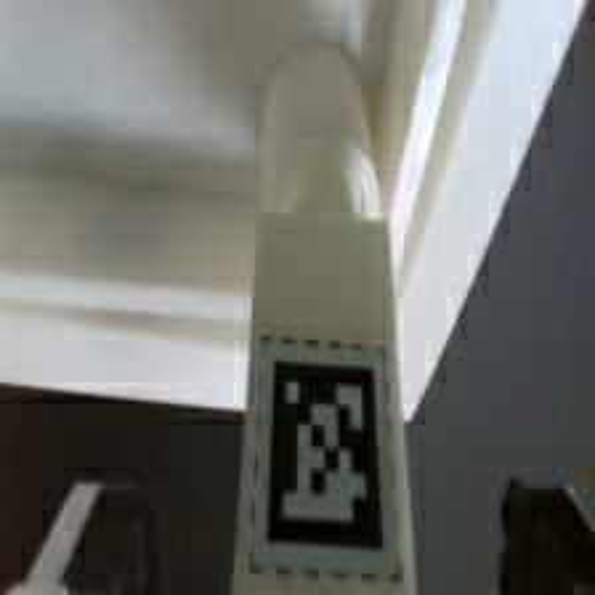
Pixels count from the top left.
> Can you tell how far the leg seen at column 320, row 399 is from the camera?
A: 8.1 cm B: 17.3 cm
A: 8.1 cm
> Out of the surface at column 336, row 466 and the surface at column 463, row 166, which is closer in?
A: the surface at column 336, row 466 B: the surface at column 463, row 166
A: the surface at column 336, row 466
> For the surface at column 508, row 309 and the surface at column 272, row 474, whose distance to the camera is larger?
A: the surface at column 272, row 474 B: the surface at column 508, row 309
B: the surface at column 508, row 309
> Find which of the surface at column 147, row 410 and the surface at column 421, row 282 lies farther from the camera.
A: the surface at column 421, row 282 B: the surface at column 147, row 410
B: the surface at column 147, row 410
> camera to the surface at column 391, row 189 distance pls
A: 12.0 cm B: 6.6 cm
A: 12.0 cm
